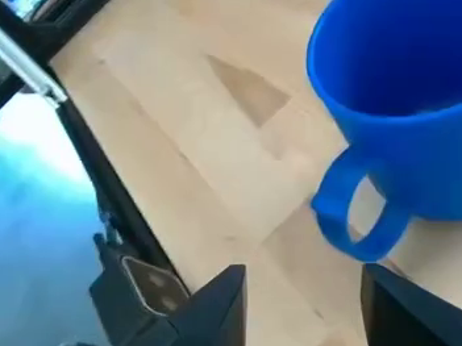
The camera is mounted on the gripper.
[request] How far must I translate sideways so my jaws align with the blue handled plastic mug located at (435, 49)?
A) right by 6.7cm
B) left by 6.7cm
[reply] A) right by 6.7cm
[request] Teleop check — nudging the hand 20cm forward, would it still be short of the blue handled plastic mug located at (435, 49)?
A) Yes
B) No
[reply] B) No
